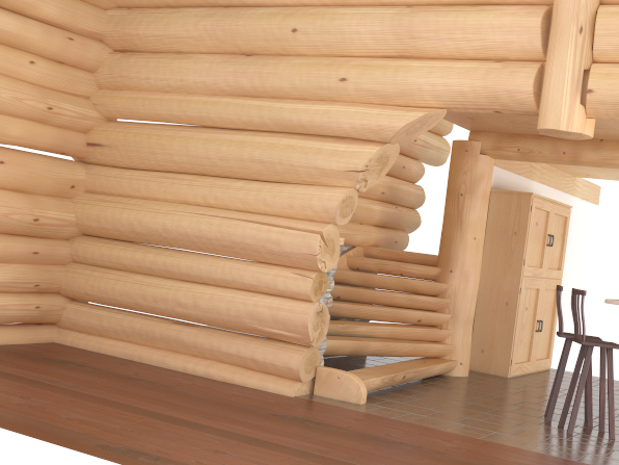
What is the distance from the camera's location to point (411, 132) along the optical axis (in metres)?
8.28

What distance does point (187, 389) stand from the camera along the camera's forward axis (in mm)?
8252

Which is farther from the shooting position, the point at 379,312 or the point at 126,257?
the point at 379,312

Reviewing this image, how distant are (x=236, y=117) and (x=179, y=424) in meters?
3.47

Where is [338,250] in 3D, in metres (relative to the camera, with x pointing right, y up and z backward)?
(0.27, -0.17, -8.78)

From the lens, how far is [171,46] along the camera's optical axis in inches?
382

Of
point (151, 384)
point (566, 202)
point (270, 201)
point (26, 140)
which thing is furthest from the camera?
point (566, 202)

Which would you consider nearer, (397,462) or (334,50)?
(397,462)

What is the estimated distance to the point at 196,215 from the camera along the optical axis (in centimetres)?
920

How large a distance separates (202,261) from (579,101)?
3987 millimetres

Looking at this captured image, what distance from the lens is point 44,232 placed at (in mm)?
9800

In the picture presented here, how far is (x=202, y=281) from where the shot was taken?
9246 millimetres

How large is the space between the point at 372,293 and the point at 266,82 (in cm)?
325

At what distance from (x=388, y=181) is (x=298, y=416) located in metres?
5.17

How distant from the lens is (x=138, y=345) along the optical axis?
31.4 ft

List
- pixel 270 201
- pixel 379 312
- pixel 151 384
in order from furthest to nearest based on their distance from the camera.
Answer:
1. pixel 379 312
2. pixel 270 201
3. pixel 151 384

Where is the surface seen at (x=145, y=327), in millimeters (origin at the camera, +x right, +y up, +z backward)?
(-1663, -965, -9527)

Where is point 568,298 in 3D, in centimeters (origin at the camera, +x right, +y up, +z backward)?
(451, -114, -1577)

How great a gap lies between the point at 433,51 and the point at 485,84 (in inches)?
25.5

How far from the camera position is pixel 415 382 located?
10349mm

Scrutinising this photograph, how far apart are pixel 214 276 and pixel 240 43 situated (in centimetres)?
232

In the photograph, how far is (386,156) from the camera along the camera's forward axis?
8.57m

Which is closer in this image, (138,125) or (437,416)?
(437,416)
